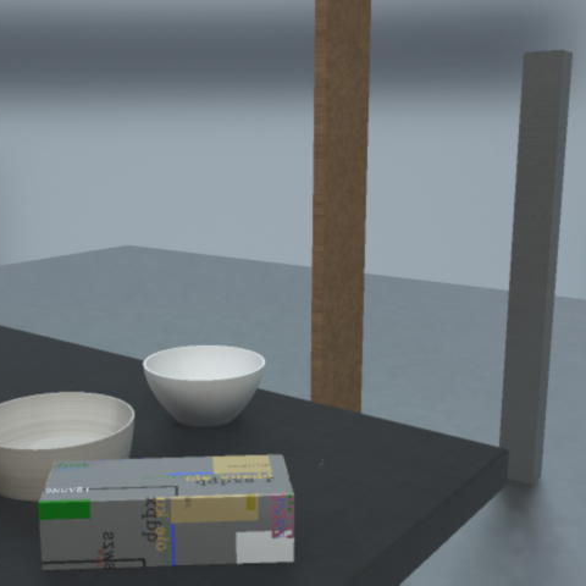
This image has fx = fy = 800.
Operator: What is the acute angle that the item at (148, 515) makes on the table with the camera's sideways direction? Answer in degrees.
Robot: 7
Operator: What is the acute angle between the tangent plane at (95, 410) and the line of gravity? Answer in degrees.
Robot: 8
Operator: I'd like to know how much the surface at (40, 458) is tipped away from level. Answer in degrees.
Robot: 84
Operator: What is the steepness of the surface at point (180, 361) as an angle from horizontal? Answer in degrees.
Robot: 72
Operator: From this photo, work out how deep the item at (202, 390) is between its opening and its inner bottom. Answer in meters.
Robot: 0.04
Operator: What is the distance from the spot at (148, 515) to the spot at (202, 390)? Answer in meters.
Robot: 0.18
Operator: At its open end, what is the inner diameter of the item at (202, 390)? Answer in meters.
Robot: 0.09
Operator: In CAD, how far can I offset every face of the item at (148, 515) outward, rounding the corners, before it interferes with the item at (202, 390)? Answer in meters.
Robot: 0.12
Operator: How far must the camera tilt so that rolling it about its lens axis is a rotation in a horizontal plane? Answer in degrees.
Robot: 78
